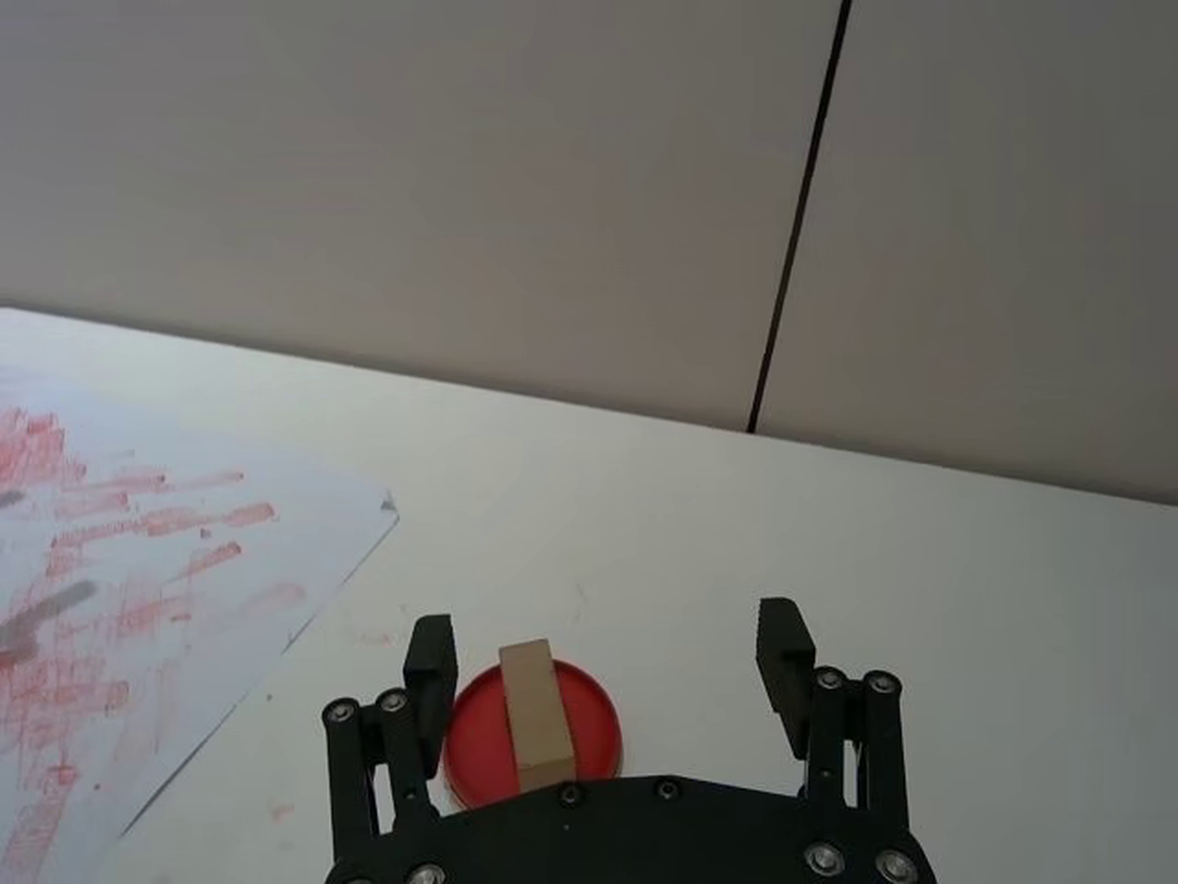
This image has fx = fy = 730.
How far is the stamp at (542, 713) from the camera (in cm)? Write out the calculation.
Real size ~ 1.9 cm
Endpoints: (508, 720), (564, 709)
Size in the image = sqrt((564 - 508)**2 + (720 - 709)**2) = 57 px
Depth = focal length * real size / size in the image = 730 * 1.9 / 57 = 24.3 cm
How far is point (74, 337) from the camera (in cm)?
47.5
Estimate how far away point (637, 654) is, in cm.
31.4
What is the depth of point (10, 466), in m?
0.373
